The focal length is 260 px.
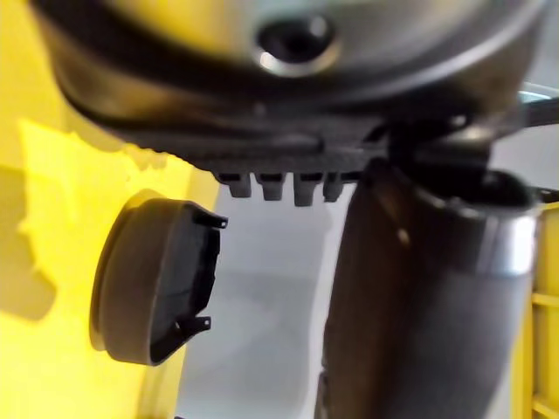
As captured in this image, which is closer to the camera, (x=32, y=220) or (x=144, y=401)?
(x=32, y=220)

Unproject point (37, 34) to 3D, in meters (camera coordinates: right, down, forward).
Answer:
(-0.116, -0.087, 0.117)

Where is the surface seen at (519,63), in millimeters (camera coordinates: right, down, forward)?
(37, -26, 42)

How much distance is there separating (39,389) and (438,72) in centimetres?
23.0

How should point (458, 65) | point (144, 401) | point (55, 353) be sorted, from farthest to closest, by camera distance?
point (144, 401) > point (55, 353) > point (458, 65)

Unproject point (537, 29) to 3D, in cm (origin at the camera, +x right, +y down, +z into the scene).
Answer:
(3.8, -3.0, 3.9)

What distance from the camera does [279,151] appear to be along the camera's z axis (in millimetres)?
62

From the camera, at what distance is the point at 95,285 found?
188 millimetres

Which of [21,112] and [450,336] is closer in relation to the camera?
[450,336]

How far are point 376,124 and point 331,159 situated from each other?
0.65 inches

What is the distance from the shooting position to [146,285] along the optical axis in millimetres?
182

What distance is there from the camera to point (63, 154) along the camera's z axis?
0.143 meters

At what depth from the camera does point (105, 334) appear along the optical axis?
0.188 meters

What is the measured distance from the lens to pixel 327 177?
0.418ft

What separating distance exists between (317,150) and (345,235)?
0.079 feet

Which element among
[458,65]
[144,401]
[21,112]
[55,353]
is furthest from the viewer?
[144,401]

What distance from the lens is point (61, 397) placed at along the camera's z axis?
0.548ft

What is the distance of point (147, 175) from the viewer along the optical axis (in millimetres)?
235

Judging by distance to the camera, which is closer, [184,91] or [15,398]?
[184,91]

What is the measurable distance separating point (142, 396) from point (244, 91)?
0.377 metres

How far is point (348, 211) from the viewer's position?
0.233 ft
